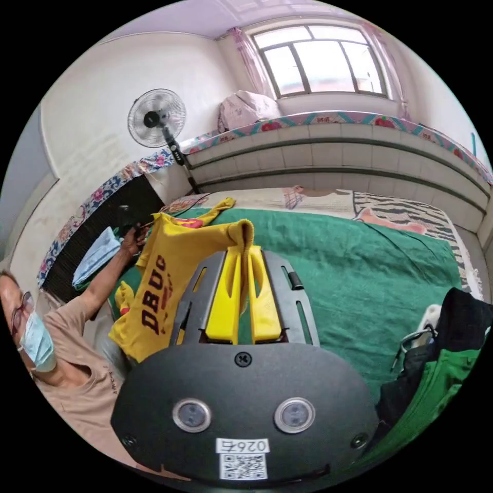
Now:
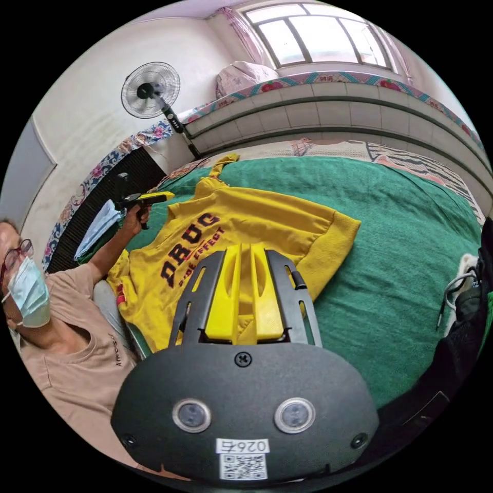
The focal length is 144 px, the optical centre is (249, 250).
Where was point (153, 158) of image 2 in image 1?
[153, 187]
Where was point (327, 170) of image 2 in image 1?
[312, 231]
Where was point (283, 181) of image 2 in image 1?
[273, 239]
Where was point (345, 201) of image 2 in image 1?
[324, 265]
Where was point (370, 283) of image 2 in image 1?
[333, 339]
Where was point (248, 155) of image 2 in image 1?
[244, 202]
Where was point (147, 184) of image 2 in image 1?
[146, 213]
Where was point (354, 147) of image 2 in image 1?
[341, 199]
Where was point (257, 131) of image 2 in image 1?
[253, 168]
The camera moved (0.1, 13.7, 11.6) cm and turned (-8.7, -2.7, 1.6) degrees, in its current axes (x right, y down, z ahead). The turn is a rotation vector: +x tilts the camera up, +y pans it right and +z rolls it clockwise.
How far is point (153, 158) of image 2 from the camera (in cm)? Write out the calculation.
Match in image 1: (153, 187)
Lens distortion: too large to triangulate
Estimated depth: about 147.3 cm
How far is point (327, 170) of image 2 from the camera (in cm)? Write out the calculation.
Match in image 1: (312, 231)
Lens distortion: too large to triangulate
Estimated depth: about 49.4 cm
